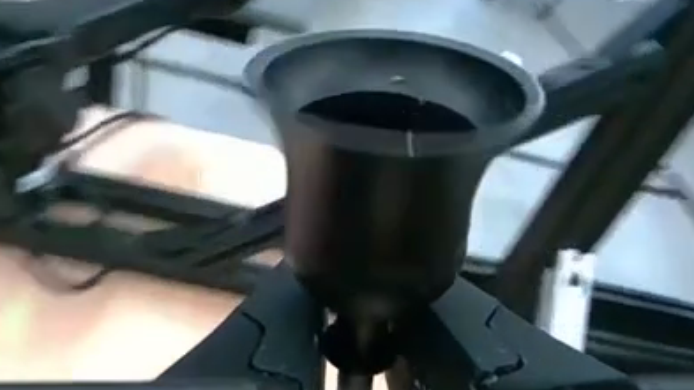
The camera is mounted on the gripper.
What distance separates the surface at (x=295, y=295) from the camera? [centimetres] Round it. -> 8 centimetres
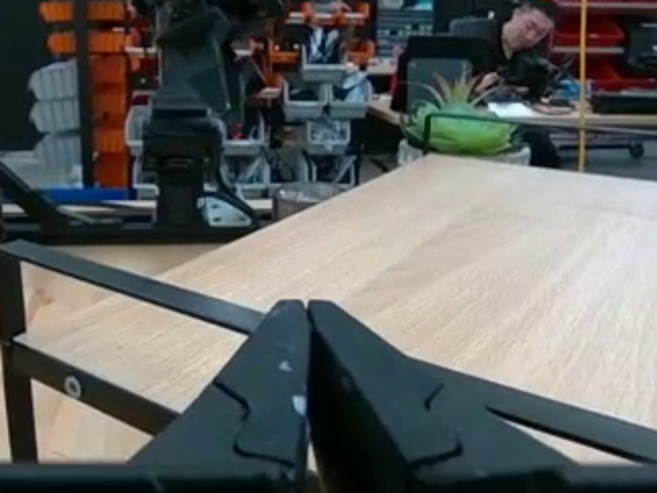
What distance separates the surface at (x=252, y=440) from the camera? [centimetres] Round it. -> 6 centimetres
